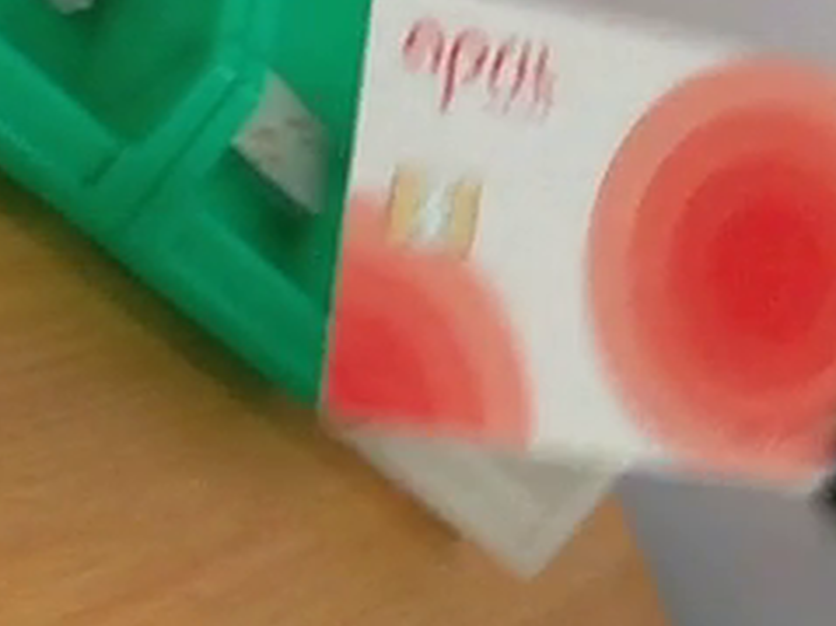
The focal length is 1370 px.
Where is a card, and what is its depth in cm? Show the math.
Position in the image: (645, 246)
Edge pixels: (603, 463), (679, 33)
Span in the image = √((679 − 603)² + (463 − 33)²) = 437 px
True span ≈ 5.5 cm
Depth = focal length × true span ÷ span in the image = 1370 × 5.5 ÷ 437 = 17.2 cm
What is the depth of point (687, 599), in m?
0.785
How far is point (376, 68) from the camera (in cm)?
16.1
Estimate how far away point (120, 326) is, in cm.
46.6
